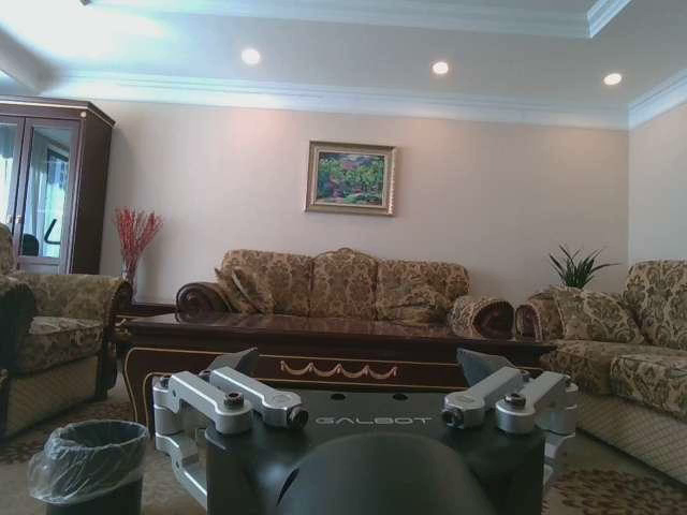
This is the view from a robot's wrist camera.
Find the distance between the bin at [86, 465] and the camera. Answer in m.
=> 1.01 metres.
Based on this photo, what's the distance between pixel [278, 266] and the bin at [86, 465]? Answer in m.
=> 2.47 metres.
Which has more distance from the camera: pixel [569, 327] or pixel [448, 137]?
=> Pixel [448, 137].
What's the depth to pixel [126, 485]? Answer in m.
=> 1.09 metres.
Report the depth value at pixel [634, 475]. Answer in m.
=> 1.64 metres.
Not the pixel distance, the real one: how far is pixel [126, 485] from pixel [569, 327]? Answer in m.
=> 2.26 metres.
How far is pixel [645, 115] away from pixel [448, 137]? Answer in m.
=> 1.76 metres.
